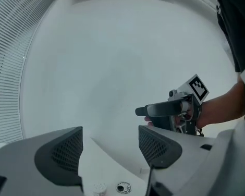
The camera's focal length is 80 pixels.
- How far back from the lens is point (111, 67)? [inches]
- Around 27.5 in.
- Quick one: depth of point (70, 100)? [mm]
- Around 699 mm.
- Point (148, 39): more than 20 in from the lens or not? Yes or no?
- Yes.
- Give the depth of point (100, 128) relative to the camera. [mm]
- Around 714 mm.
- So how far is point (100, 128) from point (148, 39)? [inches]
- Around 40.6 in.
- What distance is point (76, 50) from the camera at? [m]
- Around 0.689 m.
